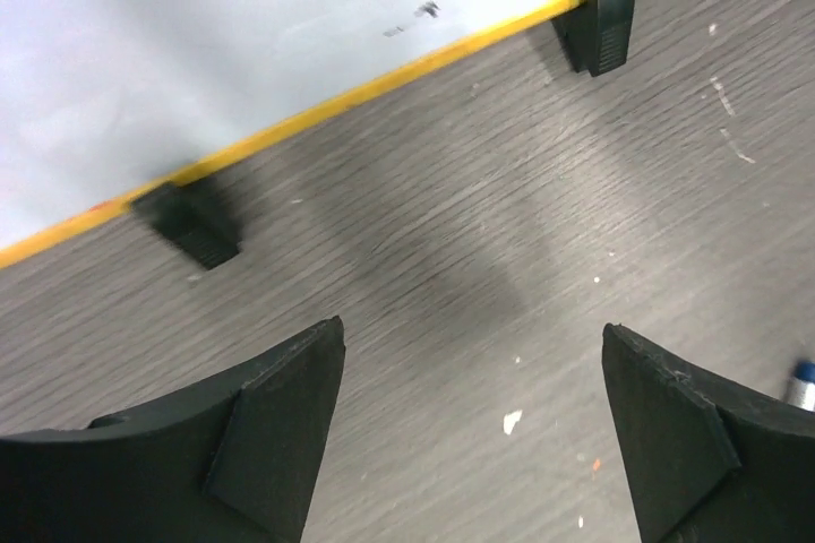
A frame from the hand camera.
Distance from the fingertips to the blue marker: 16.8 centimeters.
